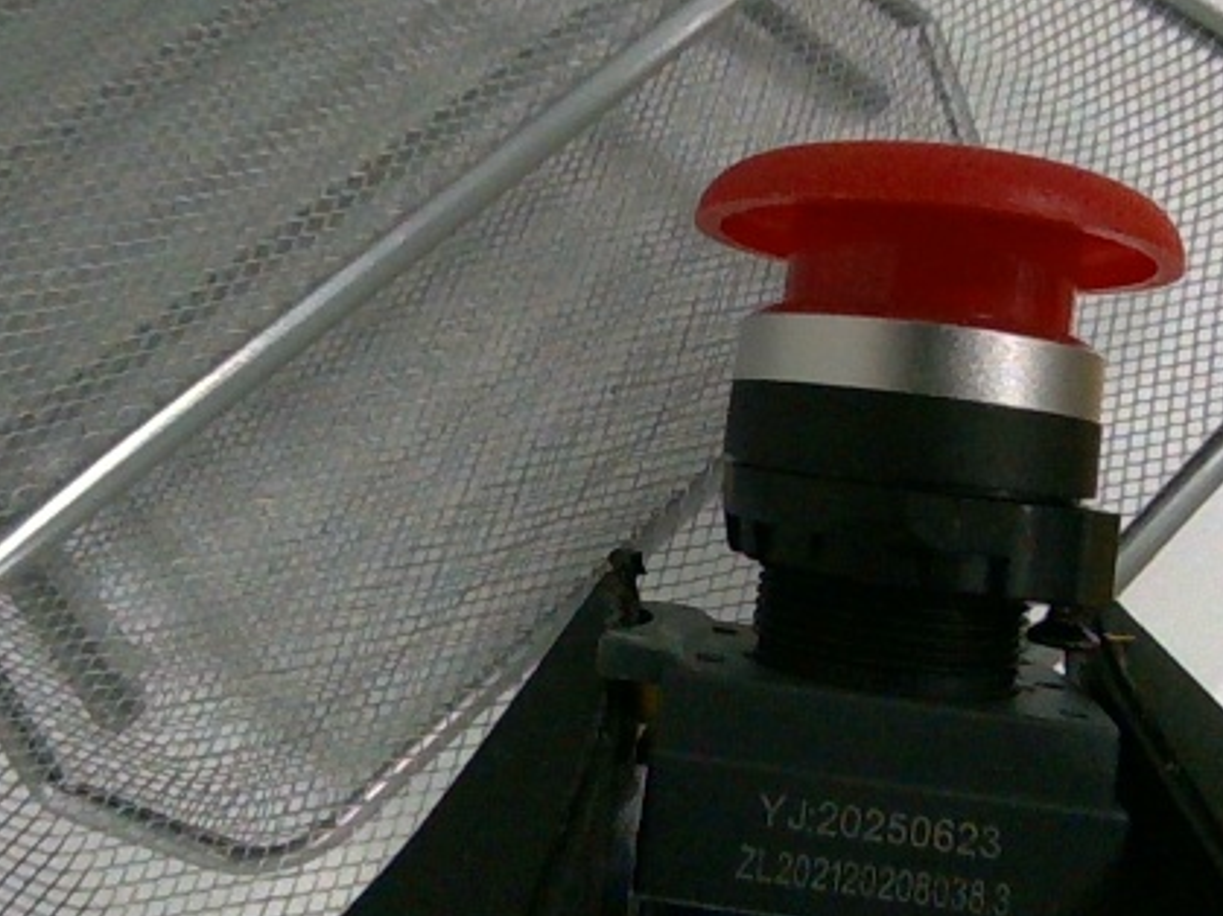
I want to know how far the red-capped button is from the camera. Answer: About 8.2 centimeters.
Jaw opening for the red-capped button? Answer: About 1.2 centimeters.
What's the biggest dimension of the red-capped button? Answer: About 3.5 centimeters.
